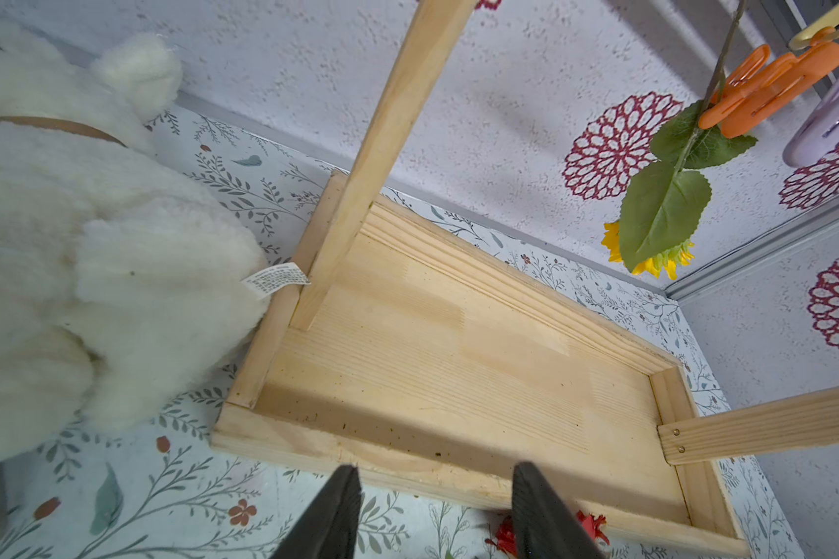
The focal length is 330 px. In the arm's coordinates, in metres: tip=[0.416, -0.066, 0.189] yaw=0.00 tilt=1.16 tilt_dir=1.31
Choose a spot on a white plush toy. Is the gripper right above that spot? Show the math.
White plush toy: at (95, 256)
Spot straight below the gripper: (307, 518)
Offset right in the picture ≈ -0.125 m
Offset up in the picture ≈ 0.075 m
Picture right, in the arm's axes = (cos(yaw), sin(yaw)) = (cos(0.00), sin(0.00)) = (1.000, 0.000)
Picture up, in the arm's axes = (-sin(yaw), cos(yaw)) = (0.000, 1.000)
Move = offset right × picture right + offset up × picture up = -0.125 × (1.000, 0.000) + 0.075 × (0.000, 1.000) = (-0.125, 0.075) m
Target = tip + move = (0.416, -0.066) + (-0.125, 0.075) = (0.291, 0.009) m
Distance to move = √((-0.125)² + 0.075²) = 0.146 m
Lined up (within 0.02 m)? 0.146 ≥ 0.02, so no
